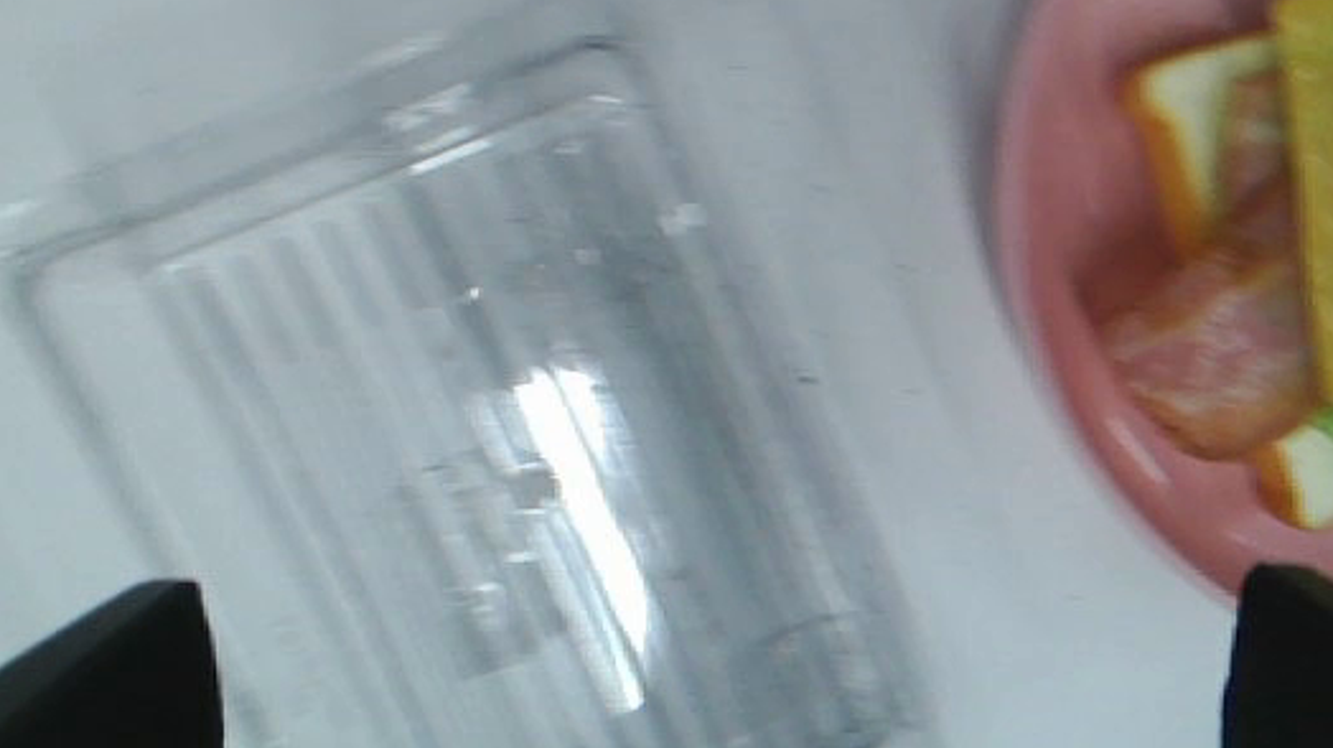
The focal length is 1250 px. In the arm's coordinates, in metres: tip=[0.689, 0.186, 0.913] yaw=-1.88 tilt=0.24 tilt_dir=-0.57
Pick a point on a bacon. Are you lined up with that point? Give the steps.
Bacon: pixel (1212, 349)
Where the gripper would land: (662, 359)
Error right in the picture: about 0.118 m
Error up in the picture: about 0.008 m
Picture right, in the arm's axes = (cos(yaw), sin(yaw)) = (cos(-1.88), sin(-1.88)) = (-0.304, -0.953)
Picture up, in the arm's axes = (-sin(yaw), cos(yaw)) = (0.953, -0.304)
Move = error right * picture right + error up * picture up = 0.118 * (-0.304, -0.953) + 0.008 * (0.953, -0.304) = (-0.028, -0.115) m
New position = tip + move = (0.689, 0.186) + (-0.028, -0.115) = (0.661, 0.071) m
Length of the move = sqrt((-0.028)^2 + (-0.115)^2) = 0.118 m
Lined up (within 0.02 m)? 0.118 >= 0.02, so no
